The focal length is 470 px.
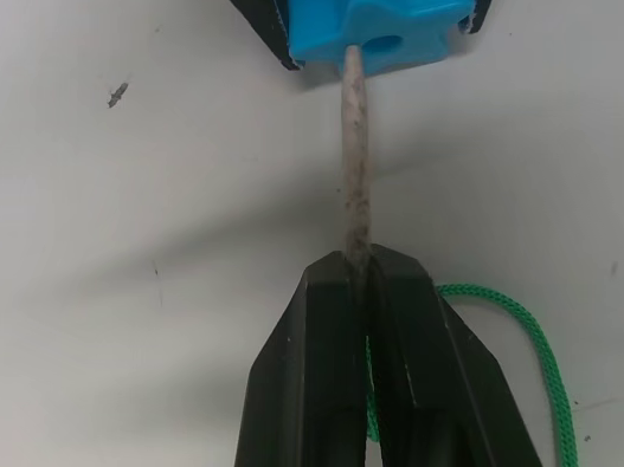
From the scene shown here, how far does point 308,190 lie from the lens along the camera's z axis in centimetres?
11.1

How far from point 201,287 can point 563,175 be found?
0.293 feet

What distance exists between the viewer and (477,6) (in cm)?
8.7

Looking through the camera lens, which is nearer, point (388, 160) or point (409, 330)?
point (409, 330)

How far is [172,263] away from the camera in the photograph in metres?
0.124

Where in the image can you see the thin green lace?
(538, 333)

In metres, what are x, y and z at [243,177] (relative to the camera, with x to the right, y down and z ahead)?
(-0.017, -0.014, 0.118)

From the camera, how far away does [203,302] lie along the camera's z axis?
0.396 feet

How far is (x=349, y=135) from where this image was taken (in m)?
0.095

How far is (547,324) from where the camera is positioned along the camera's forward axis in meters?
0.097

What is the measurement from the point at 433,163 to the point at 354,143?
0.021 meters

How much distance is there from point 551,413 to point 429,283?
47 millimetres

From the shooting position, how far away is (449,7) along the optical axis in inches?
3.19

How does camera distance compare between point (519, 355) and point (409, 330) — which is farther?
point (519, 355)

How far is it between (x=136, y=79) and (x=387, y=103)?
0.235 ft

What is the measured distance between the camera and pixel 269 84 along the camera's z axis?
115 mm

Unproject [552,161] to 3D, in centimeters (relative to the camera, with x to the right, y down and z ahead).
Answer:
(5.1, -1.5, 9.8)
